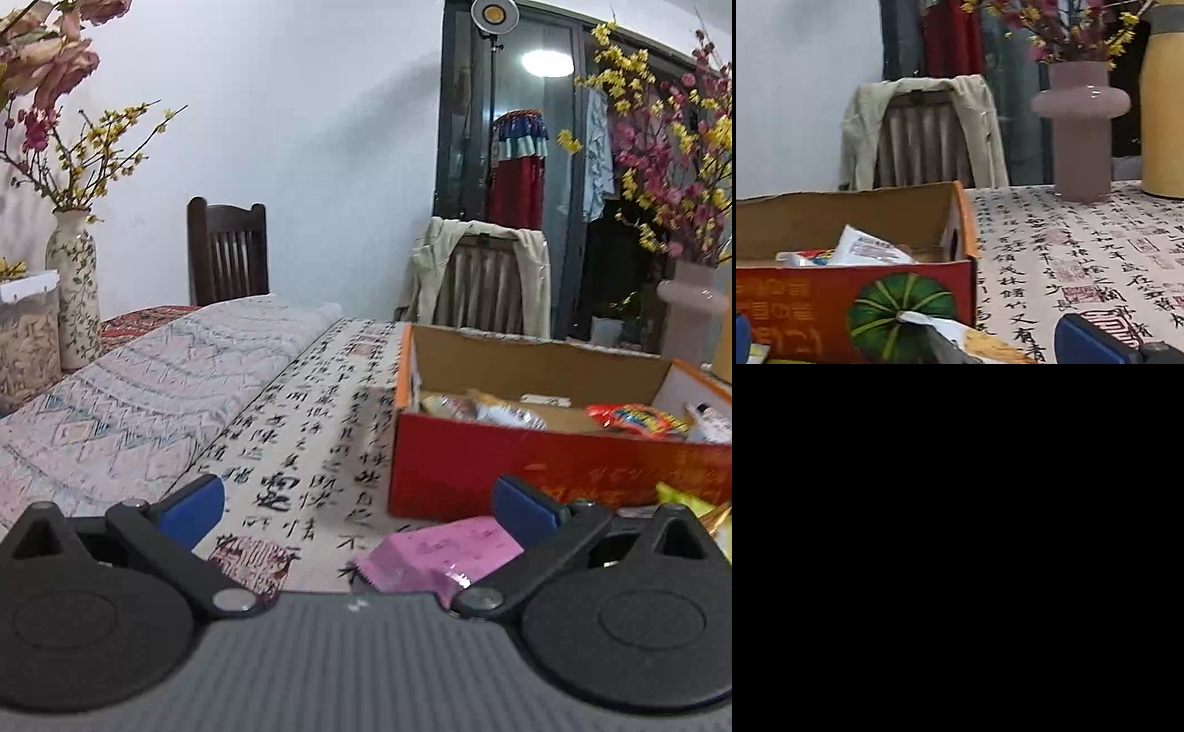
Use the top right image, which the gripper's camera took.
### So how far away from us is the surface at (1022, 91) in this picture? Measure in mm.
Around 2268 millimeters.

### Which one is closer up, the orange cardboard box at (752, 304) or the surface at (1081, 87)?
The orange cardboard box at (752, 304).

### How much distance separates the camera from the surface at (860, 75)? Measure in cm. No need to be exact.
Around 204 centimeters.

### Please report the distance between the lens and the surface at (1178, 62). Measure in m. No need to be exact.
Around 0.63 meters.

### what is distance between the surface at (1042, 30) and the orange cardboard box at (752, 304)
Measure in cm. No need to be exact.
Around 56 centimeters.

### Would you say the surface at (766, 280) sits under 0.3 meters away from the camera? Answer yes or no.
Yes.

